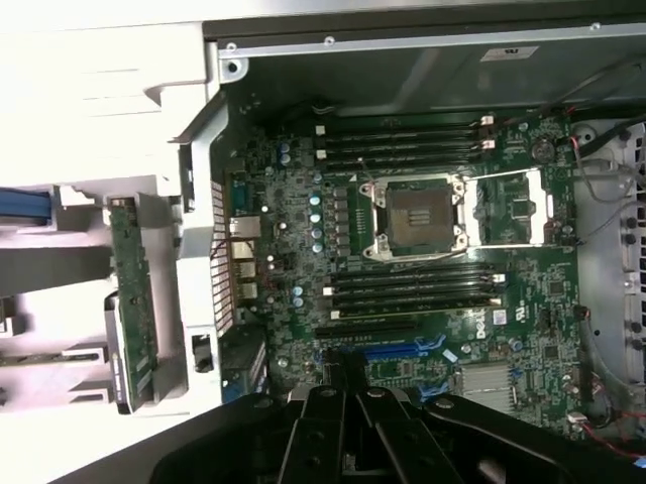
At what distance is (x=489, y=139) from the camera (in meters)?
0.335

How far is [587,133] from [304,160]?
26.7cm

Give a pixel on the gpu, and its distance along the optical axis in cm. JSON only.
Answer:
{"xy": [133, 298], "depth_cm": 30.4}

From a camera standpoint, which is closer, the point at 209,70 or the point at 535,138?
the point at 209,70

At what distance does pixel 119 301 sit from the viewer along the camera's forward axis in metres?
0.287

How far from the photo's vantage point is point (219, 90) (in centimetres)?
20.3

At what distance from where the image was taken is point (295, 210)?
1.148 ft

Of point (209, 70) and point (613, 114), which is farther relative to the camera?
point (613, 114)

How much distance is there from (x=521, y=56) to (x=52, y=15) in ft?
1.309

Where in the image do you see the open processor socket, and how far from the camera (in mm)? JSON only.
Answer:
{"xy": [420, 217], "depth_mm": 350}

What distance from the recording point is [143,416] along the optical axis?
1.207ft

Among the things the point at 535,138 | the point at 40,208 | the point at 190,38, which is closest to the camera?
the point at 190,38

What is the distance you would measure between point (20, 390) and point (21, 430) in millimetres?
43

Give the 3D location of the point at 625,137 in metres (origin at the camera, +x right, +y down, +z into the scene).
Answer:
(0.284, -0.102, 0.368)

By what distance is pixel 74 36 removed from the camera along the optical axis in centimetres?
36.0

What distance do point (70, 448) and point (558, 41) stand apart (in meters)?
0.497

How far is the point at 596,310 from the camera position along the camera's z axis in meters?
0.372

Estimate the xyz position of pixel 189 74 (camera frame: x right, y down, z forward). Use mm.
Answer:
(-67, -87, 198)

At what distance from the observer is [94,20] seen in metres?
0.360
